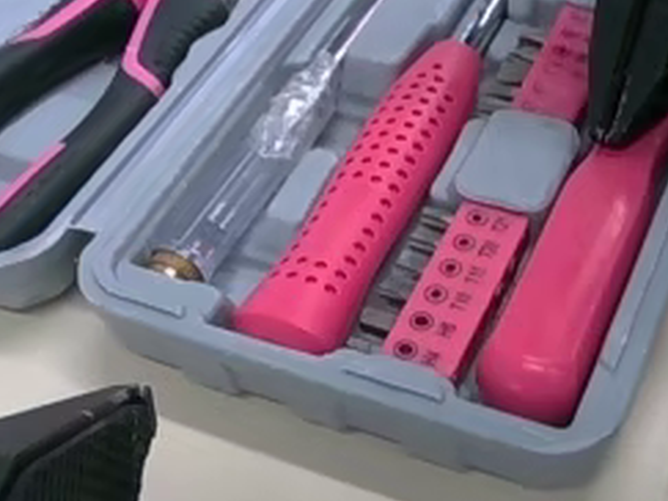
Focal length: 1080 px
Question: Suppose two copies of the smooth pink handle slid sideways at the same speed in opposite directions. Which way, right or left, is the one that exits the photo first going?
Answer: right

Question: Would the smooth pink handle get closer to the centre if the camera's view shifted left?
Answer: no

